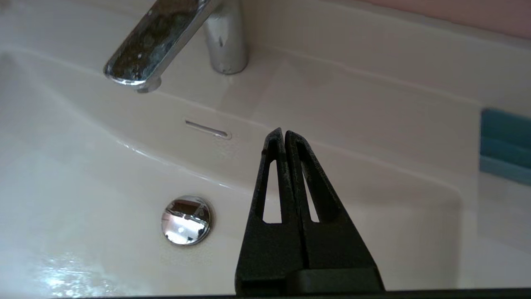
Measured across, the chrome drain plug @ (186, 220) comes to 0.068 meters.
The estimated depth of the chrome drain plug @ (186, 220) from the camera is 0.357 meters.
Looking through the camera, the tray @ (506, 145) is about 0.317 meters away.
Judging by eye, the faucet @ (166, 37) is 0.211 meters from the camera.
